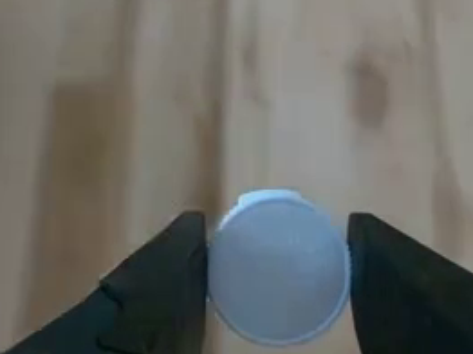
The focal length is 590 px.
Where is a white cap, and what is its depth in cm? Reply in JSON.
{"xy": [278, 251], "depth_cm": 10.1}
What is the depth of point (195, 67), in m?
0.281
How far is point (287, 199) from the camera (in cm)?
10.2
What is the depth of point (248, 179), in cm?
26.2
